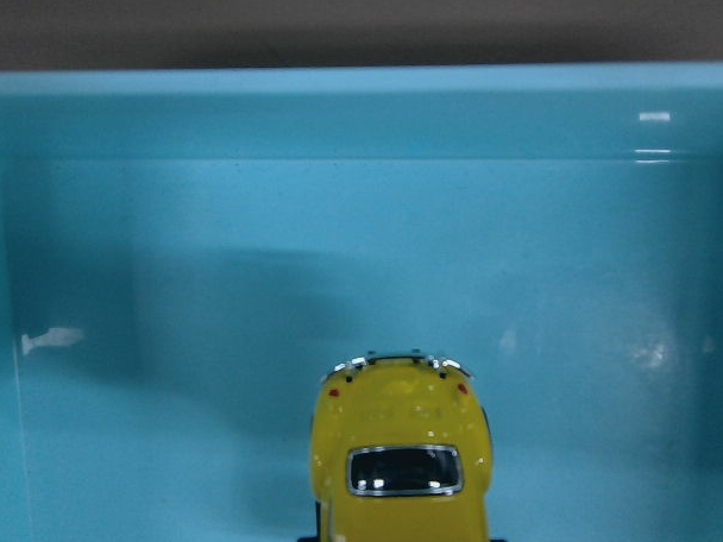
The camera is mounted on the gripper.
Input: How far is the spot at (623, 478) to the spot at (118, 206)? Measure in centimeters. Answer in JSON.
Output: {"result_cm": 21.0}
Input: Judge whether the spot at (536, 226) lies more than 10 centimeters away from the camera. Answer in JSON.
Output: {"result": true}
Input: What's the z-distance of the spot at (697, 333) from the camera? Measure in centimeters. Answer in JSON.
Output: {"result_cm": 19.2}
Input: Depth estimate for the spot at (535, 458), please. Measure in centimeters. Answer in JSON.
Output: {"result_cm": 20.2}
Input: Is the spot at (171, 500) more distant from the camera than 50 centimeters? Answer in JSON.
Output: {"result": false}
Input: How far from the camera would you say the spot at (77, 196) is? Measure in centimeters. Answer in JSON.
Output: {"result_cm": 20.1}
